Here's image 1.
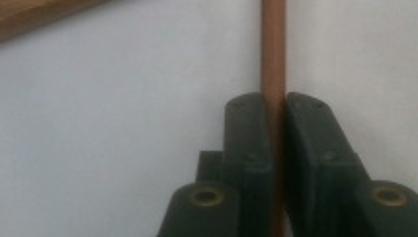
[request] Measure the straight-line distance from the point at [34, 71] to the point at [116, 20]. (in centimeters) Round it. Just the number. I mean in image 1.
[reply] 3
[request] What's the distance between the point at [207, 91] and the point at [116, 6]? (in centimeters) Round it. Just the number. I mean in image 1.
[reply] 4
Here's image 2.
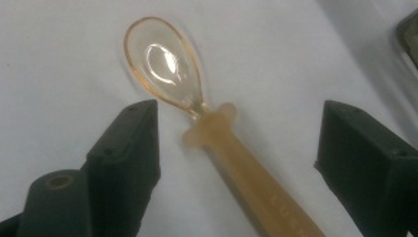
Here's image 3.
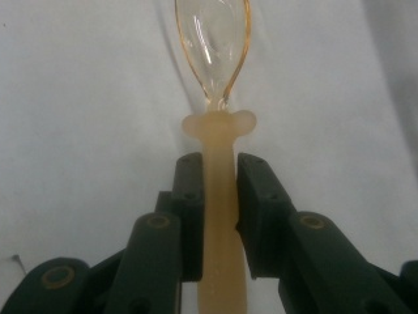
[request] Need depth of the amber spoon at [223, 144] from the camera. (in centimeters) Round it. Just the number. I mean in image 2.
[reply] 13
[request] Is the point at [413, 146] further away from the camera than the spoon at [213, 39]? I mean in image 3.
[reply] yes
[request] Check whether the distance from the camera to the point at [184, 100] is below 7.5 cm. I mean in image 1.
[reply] no
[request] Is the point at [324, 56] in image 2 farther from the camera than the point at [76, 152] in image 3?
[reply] yes
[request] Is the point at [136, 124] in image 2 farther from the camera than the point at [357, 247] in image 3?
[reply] no
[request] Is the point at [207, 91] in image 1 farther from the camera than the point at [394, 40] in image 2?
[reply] no
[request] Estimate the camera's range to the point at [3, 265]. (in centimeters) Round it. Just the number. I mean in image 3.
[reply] 11
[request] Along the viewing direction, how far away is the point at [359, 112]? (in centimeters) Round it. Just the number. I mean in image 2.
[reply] 9
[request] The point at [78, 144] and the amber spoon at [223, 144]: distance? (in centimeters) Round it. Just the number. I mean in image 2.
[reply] 7
